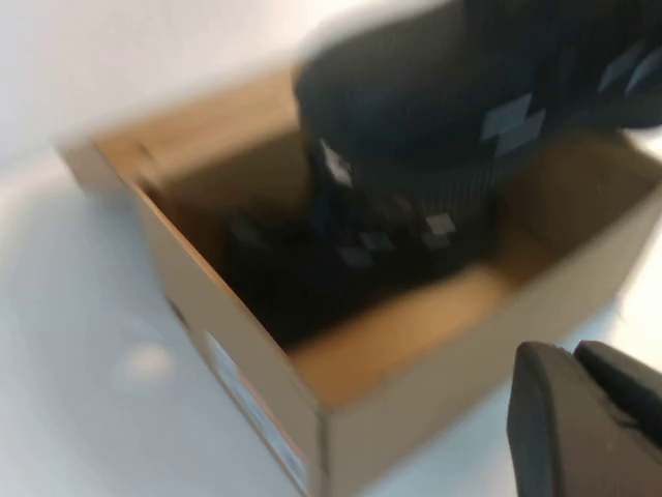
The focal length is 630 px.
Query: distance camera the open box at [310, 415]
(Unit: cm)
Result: 30.9 centimeters.
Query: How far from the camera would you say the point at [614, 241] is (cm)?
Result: 41.2 centimeters.
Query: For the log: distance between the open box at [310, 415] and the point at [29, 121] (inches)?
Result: 18.0 inches.
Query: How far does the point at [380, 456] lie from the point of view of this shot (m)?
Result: 0.377 meters.
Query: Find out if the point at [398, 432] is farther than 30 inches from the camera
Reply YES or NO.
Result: NO.
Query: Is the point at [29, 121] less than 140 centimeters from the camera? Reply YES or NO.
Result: YES.
